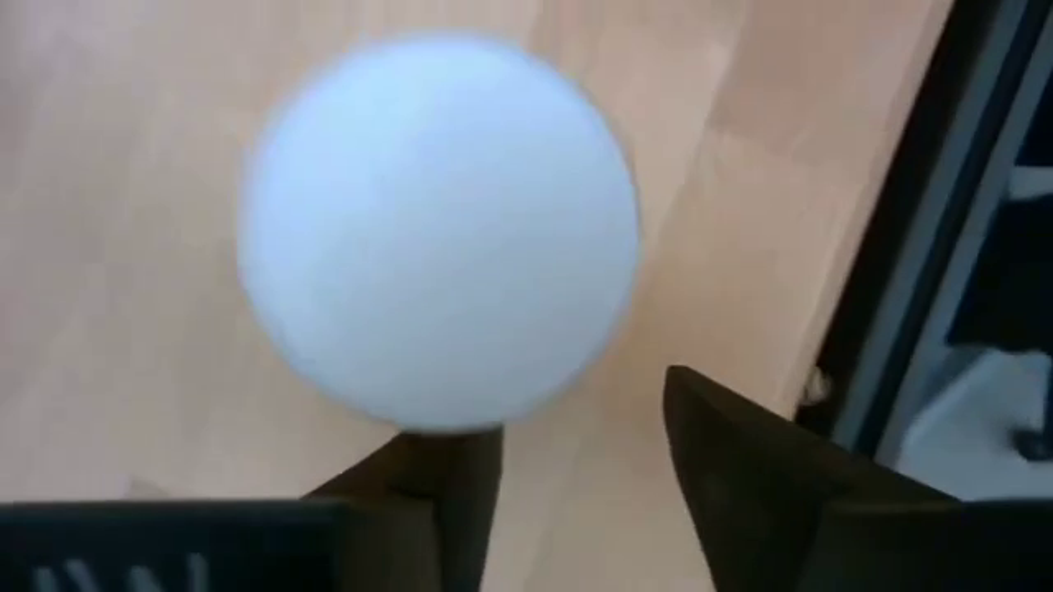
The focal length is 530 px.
Operator: Quick check: the white-capped bottle wider than 2 cm?
Robot: yes
Operator: Tell me how far into the scene the white-capped bottle sits, measured from the camera. (Unit: centimeters) Number only.
Robot: 5.3
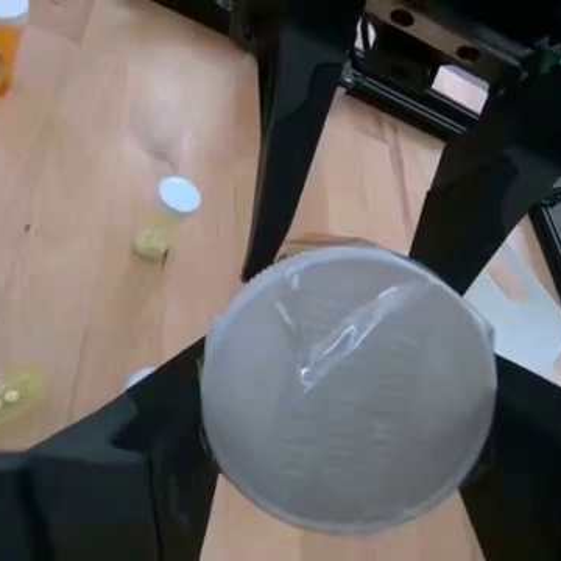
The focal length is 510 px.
Operator: Quick check: the white cap wider than 9 cm?
Robot: no
Operator: Tell me how far into the scene the white cap sits, measured from the camera. (Unit: centimeters) Number only.
Robot: 7.5
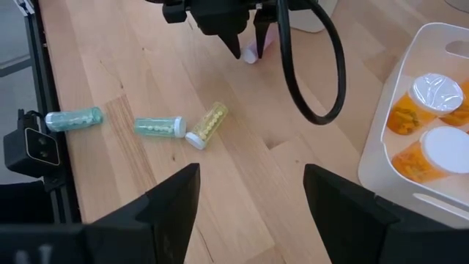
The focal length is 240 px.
Operator: Quick check: the pale teal bottle seen at 158,126 wider than 1 cm?
Robot: yes
Operator: Tell me how far into the scene the pale teal bottle seen at 158,126 sits, measured from the camera. (Unit: centimeters) Number only.
Robot: 29.9
